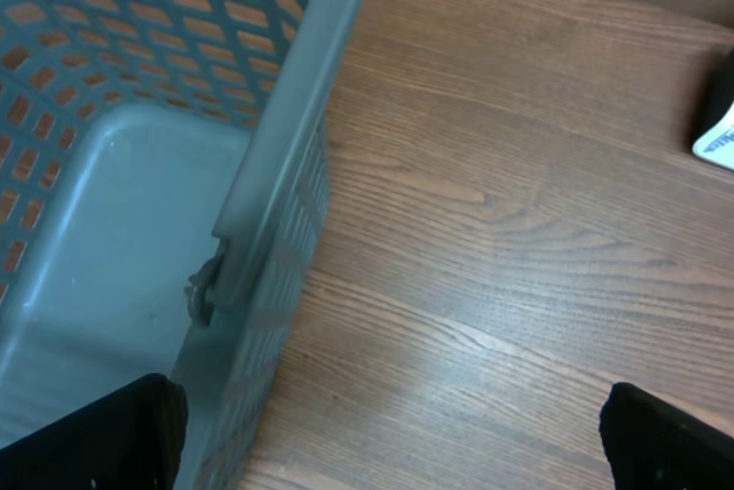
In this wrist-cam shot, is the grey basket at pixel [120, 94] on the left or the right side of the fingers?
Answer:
Left.
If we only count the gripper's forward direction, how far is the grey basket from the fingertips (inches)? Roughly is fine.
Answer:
13 inches.
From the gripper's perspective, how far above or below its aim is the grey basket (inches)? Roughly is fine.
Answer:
Up: 1 inch.
